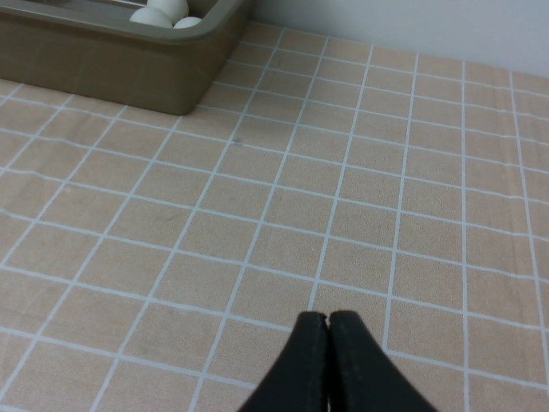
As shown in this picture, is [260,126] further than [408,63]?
No

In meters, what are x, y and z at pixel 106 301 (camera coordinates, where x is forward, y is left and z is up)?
(0.316, 0.099, -0.057)

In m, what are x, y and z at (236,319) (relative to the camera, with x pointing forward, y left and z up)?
(0.310, 0.023, -0.068)

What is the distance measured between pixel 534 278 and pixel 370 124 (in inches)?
7.41

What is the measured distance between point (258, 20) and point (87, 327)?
1.288ft

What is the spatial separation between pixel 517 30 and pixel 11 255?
48.3cm

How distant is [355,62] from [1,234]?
13.85 inches

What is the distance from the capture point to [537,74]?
0.53 m

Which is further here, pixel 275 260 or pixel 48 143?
pixel 48 143

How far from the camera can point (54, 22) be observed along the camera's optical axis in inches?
14.53

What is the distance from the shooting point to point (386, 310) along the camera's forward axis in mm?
317

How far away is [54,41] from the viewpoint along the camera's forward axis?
40.2 cm

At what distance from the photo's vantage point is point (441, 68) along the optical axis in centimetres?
52.4

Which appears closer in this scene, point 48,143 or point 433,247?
point 433,247

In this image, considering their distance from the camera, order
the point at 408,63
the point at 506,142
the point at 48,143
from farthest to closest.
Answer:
the point at 408,63
the point at 506,142
the point at 48,143

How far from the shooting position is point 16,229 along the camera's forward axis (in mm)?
352

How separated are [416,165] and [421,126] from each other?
56 mm

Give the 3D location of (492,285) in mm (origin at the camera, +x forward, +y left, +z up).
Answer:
(333, -143, -52)

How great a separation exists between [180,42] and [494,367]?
28.8 centimetres

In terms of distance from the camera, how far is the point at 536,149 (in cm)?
43.9

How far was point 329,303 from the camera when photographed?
32.0 cm

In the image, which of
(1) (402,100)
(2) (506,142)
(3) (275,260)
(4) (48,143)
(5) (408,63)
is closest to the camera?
(3) (275,260)

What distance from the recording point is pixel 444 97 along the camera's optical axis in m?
0.49
